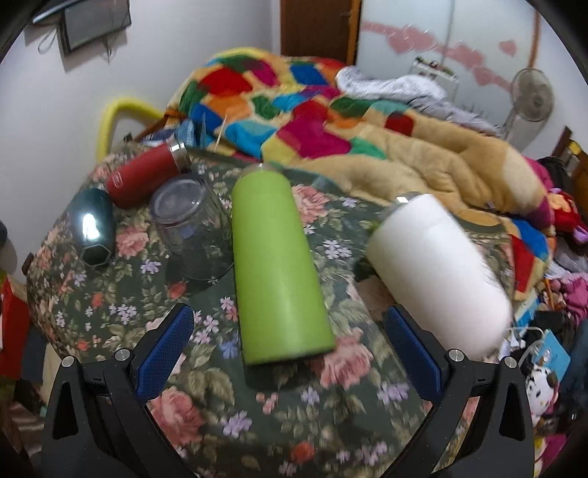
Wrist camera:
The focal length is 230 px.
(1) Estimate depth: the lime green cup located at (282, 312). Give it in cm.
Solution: Around 13.8 cm
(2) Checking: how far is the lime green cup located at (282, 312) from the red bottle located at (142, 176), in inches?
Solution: Around 10.3 in
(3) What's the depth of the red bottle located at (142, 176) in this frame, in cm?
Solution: Around 25.4 cm
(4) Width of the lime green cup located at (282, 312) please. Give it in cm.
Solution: Around 6.1 cm
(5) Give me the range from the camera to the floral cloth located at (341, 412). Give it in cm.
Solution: Around 14.8 cm
